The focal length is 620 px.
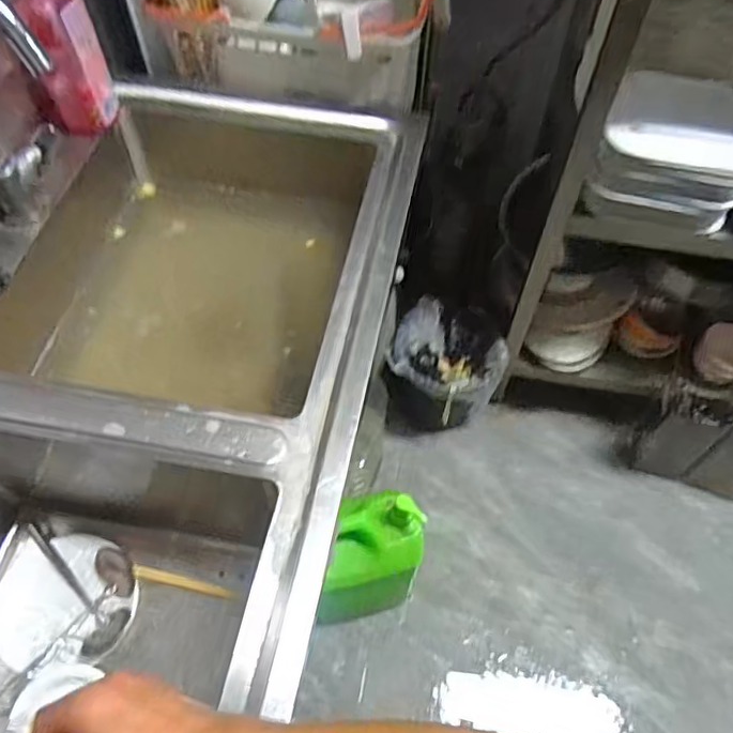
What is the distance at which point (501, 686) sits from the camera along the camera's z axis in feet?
3.868

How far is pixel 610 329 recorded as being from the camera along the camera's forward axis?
137.0 centimetres

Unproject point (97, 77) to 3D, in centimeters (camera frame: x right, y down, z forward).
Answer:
(-38.0, -40.2, 92.5)

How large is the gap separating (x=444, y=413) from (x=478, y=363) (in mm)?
145

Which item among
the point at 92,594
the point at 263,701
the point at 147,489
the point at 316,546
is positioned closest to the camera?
the point at 263,701

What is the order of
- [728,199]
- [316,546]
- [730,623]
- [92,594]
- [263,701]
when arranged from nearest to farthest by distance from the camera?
1. [263,701]
2. [316,546]
3. [92,594]
4. [728,199]
5. [730,623]

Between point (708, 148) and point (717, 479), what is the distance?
0.771 meters

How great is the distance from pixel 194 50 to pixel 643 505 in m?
1.264

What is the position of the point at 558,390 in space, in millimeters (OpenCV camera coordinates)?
(473, 68, 1518)

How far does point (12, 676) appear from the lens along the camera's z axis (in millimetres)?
709

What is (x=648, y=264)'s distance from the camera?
1.320 metres

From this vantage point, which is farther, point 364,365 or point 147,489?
point 147,489

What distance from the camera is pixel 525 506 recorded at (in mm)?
1401

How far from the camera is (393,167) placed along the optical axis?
91.4cm

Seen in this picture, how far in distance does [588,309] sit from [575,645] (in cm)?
70.6

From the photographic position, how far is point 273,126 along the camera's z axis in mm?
1040

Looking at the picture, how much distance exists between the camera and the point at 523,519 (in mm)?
1383

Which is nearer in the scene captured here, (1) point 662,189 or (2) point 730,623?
(1) point 662,189

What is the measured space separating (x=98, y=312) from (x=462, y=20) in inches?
43.70

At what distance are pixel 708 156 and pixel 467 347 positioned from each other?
0.590 metres

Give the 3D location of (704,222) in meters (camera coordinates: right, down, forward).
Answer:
(0.552, -0.227, 1.030)

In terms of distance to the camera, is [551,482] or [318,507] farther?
[551,482]

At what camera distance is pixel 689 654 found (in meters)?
1.207
